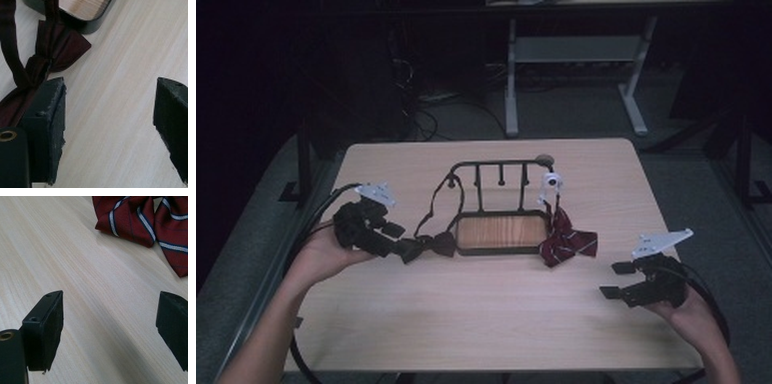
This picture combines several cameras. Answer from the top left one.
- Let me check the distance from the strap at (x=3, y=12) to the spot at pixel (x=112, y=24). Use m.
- 0.133 meters
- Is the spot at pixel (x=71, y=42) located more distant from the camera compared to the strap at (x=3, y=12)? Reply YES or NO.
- YES
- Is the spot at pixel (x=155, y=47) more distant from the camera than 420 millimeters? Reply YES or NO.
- NO
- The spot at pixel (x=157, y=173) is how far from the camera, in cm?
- 22.6 centimeters
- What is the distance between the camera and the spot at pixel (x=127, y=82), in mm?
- 243 millimeters
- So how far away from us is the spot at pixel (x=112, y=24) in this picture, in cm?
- 25.4 centimeters
